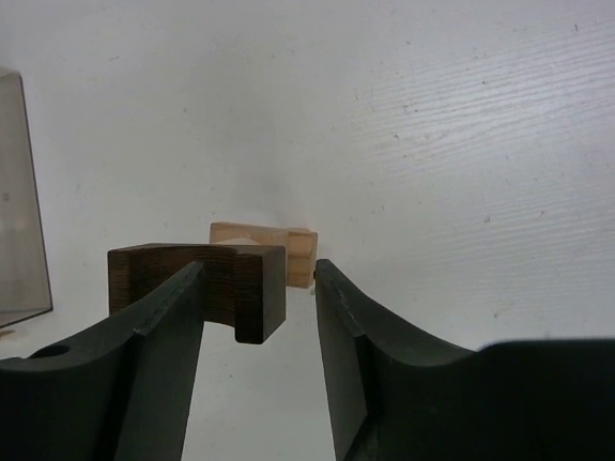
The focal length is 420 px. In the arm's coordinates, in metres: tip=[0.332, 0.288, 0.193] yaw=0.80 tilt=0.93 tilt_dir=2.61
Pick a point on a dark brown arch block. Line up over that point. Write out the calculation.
Dark brown arch block: at (220, 281)
Spot straight below the gripper: (260, 269)
Gap right in the picture ~ -0.013 m
Gap up in the picture ~ -0.004 m
Picture right, in the arm's axes = (cos(yaw), sin(yaw)) = (cos(0.80), sin(0.80)) = (0.697, 0.717)
Picture up, in the arm's axes = (-sin(yaw), cos(yaw)) = (-0.717, 0.697)
Move = gap right * picture right + gap up * picture up = -0.013 * (0.697, 0.717) + (-0.004) * (-0.717, 0.697) = (-0.006, -0.012) m
Goal = tip + move = (0.332, 0.288) + (-0.006, -0.012) = (0.326, 0.276) m
Length of the move = sqrt((-0.006)**2 + (-0.012)**2) = 0.013 m
Lined up before the move (within 0.02 m)? 0.013 < 0.02, so yes
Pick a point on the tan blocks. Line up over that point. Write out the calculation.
Tan blocks: at (300, 259)
Spot straight below the gripper: (260, 269)
Gap right in the picture ~ -0.006 m (as if seen from straight overhead; perspective puts the point's pixel right of the landing spot)
Gap up in the picture ~ -0.003 m
Picture right, in the arm's axes = (cos(yaw), sin(yaw)) = (cos(0.80), sin(0.80)) = (0.697, 0.717)
Picture up, in the arm's axes = (-sin(yaw), cos(yaw)) = (-0.717, 0.697)
Move = gap right * picture right + gap up * picture up = -0.006 * (0.697, 0.717) + (-0.003) * (-0.717, 0.697) = (-0.002, -0.006) m
Goal = tip + move = (0.332, 0.288) + (-0.002, -0.006) = (0.330, 0.282) m
Length of the move = sqrt((-0.002)**2 + (-0.006)**2) = 0.006 m
Lined up before the move (within 0.02 m)? 0.006 < 0.02, so yes
